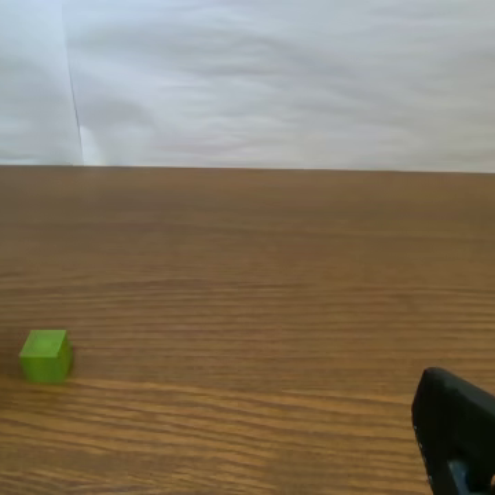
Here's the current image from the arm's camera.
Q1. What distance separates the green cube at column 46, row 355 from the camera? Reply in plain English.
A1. About 30.5 centimeters from the camera.

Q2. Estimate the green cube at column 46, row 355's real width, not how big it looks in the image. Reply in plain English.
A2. That'd be about 3.4 centimeters.

